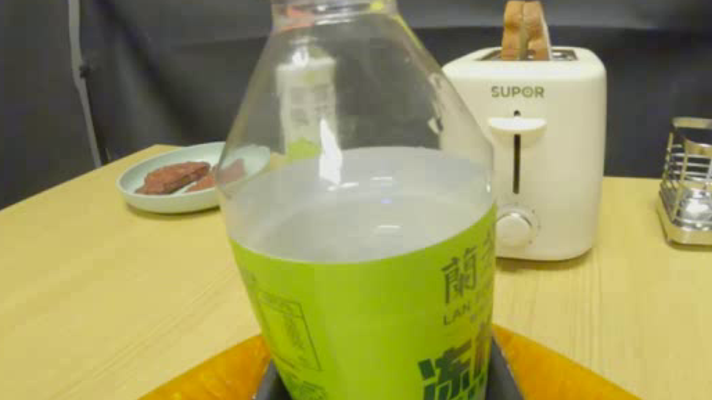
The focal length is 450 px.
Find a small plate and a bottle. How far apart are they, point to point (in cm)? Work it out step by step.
Small plate: at (180, 201), depth ≈ 44.4 cm
Bottle: at (353, 170), depth ≈ 8.8 cm
Gap in the image plane ≈ 22.8 cm
Depth gap = 44.4 - 8.8 = 35.6 cm
Straight-line distance = √(gap in the image plane² + depth gap²) = √(22.8² + 35.6²) = 42.3 cm
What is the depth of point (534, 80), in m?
0.289
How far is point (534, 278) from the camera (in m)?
0.322
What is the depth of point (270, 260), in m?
0.089
